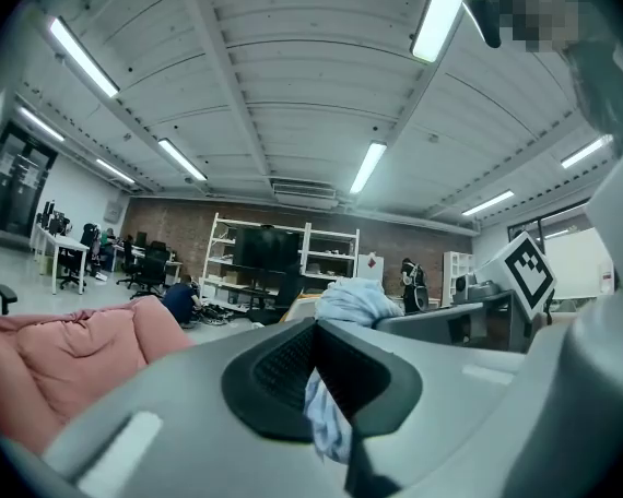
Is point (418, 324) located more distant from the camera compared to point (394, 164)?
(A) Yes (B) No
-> (B) No
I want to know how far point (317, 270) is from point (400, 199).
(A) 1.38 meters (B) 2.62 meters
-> (B) 2.62 meters
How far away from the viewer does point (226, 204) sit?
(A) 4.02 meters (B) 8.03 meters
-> (A) 4.02 meters
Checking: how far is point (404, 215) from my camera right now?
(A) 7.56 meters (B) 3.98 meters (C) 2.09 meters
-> (B) 3.98 meters
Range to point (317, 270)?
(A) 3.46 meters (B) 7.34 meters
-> (A) 3.46 meters
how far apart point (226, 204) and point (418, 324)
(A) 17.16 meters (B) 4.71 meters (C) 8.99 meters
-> (B) 4.71 meters
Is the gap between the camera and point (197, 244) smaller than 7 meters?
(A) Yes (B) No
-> (A) Yes
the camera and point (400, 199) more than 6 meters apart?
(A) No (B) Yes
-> (A) No
